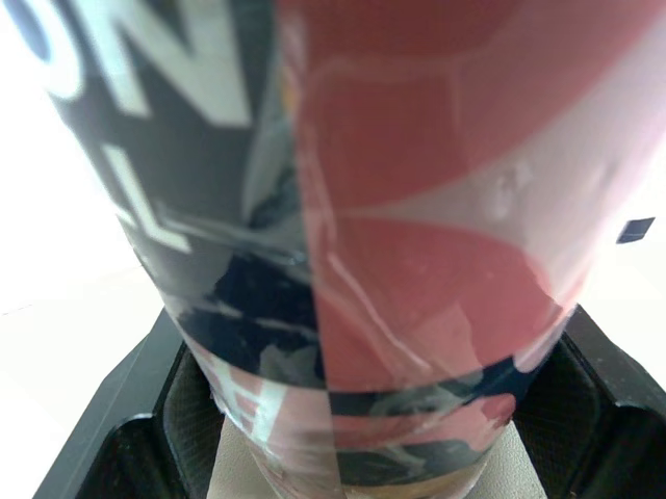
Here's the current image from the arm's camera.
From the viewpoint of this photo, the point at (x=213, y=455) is 7.3cm away.
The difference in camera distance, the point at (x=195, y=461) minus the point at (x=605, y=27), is 3.1cm.
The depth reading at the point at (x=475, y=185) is 4.2cm.
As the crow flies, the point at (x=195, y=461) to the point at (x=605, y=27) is 7.9cm.
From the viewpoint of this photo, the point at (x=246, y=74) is 3.5cm away.
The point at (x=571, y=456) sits 6.3cm from the camera.
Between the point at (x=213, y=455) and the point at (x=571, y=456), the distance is 6.0cm.
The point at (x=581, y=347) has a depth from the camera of 6.3cm.
